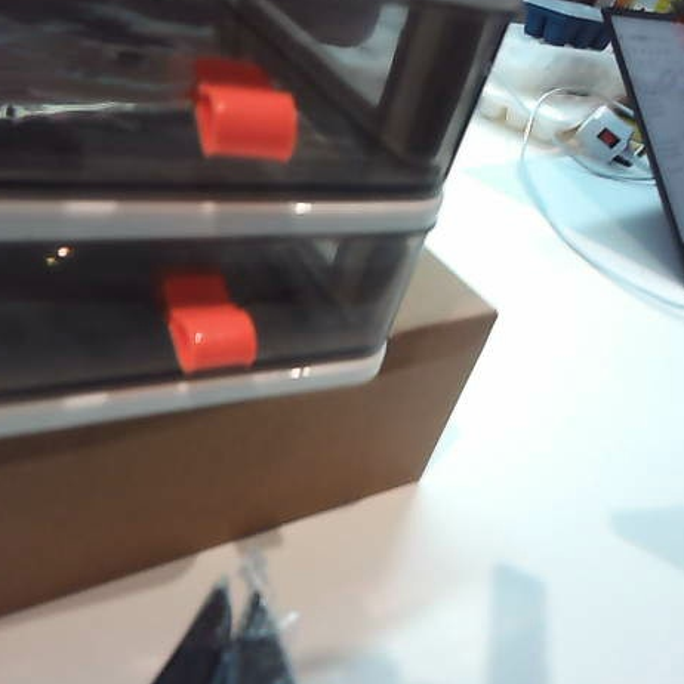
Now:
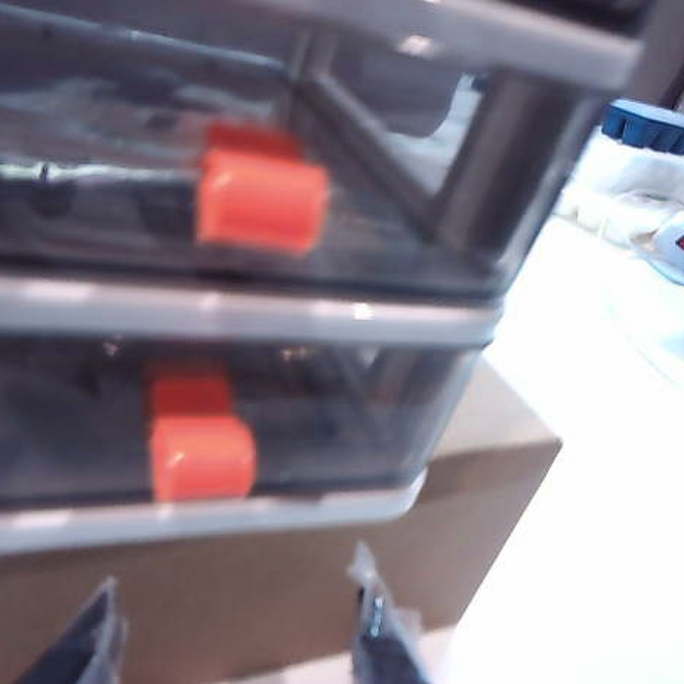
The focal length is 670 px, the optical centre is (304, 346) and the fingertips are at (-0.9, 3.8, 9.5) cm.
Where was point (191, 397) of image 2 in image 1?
[196, 289]
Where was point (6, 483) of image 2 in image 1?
[54, 372]
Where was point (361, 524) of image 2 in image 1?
[339, 389]
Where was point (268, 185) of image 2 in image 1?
[254, 109]
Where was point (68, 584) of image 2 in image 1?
[103, 459]
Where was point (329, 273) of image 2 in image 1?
[297, 178]
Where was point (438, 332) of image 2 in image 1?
[390, 222]
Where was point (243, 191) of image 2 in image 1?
[236, 115]
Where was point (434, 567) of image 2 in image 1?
[397, 429]
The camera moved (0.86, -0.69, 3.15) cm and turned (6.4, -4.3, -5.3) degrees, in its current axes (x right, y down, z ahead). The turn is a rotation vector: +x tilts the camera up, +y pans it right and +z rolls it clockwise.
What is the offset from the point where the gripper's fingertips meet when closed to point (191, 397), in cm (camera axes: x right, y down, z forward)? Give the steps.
Match in image 1: (196, 289)
Lens distortion: small
With the camera's turn undone = (196, 289) rotated by (-6.4, 4.3, 5.3) degrees = (250, 357)
Parallax in x = 250 - 191 = 59 px
Pixels from centre = 250 - 304 = -54 px
Depth = (focal length · move right - pixels from centre · move ahead) / parallax = (670 · 0.86 - (-54) · 3.15) / 59 = (576.2 - (-170.1)) / 59 = 746.3 / 59 = 12.6 cm
Right of the camera = (x - centre x) · depth / focal length = (191 - 304) · 12.6 / 670 = -2.1 cm
Down from the camera = (y - centre y) · depth / focal length = (397 - 346) · 12.6 / 670 = 1.0 cm
Offset = (right, down, depth) - fingertips = (-2.1, 1.0, 12.6) - (-0.9, 3.8, 9.5) = (-1.2, -2.8, 3.1) cm
Would the fingertips close on that exact spot? no
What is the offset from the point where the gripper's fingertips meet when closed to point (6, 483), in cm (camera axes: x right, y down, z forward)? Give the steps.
Match in image 1: (54, 372)
Lens distortion: small
With the camera's turn undone = (54, 372) rotated by (-6.4, 4.3, 5.3) degrees = (103, 425)
Parallax in x = 103 - 6 = 97 px
Pixels from centre = 103 - 304 = -201 px
Depth = (focal length · move right - pixels from centre · move ahead) / parallax = (670 · 0.86 - (-201) · 3.15) / 97 = (576.2 - (-633.15)) / 97 = 1209.35 / 97 = 12.5 cm
Right of the camera = (x - centre x) · depth / focal length = (6 - 304) · 12.5 / 670 = -5.6 cm
Down from the camera = (y - centre y) · depth / focal length = (483 - 346) · 12.5 / 670 = 2.6 cm
Offset = (right, down, depth) - fingertips = (-5.6, 2.6, 12.5) - (-0.9, 3.8, 9.5) = (-4.7, -1.2, 3.0) cm
Would the fingertips close on that exact spot? no
